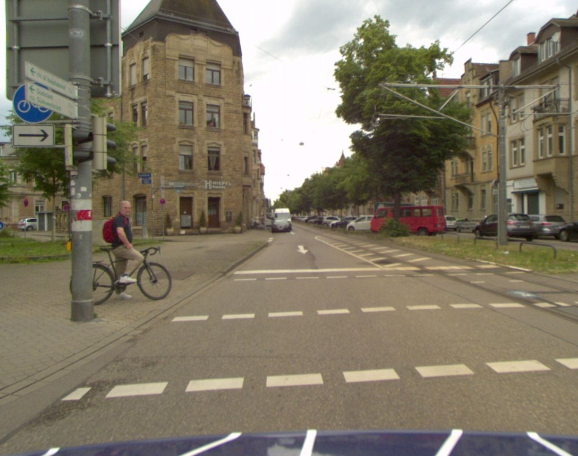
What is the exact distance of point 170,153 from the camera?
111 feet

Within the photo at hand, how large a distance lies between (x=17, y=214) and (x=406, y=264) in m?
58.1

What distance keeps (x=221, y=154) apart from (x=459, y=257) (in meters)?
24.9

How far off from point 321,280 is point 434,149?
16.3m

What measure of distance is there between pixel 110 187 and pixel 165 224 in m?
8.32

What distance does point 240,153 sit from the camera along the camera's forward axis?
36.3 m

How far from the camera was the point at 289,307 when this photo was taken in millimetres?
7620

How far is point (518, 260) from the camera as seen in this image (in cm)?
1371

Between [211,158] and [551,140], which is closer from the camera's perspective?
[551,140]

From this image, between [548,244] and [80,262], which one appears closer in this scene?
[80,262]

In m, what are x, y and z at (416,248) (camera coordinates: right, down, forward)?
(5.90, 0.92, 19.44)

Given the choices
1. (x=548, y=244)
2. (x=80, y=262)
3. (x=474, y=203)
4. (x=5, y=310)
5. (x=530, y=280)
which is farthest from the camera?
(x=474, y=203)

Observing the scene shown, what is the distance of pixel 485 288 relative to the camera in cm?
935

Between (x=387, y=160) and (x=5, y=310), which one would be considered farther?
(x=387, y=160)

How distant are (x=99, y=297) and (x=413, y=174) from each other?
1894cm

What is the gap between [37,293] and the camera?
9.14m

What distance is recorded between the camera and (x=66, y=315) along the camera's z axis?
7.39 m

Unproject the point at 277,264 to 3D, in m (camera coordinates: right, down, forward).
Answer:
(-0.33, 1.17, 13.92)

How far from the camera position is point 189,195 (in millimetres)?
34591

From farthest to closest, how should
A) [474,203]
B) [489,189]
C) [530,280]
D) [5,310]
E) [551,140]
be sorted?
[474,203] > [489,189] > [551,140] > [530,280] > [5,310]

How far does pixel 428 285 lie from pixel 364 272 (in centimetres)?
281

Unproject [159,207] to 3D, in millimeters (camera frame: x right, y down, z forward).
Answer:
(-9803, -1582, 33399)

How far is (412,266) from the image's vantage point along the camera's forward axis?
45.2 ft
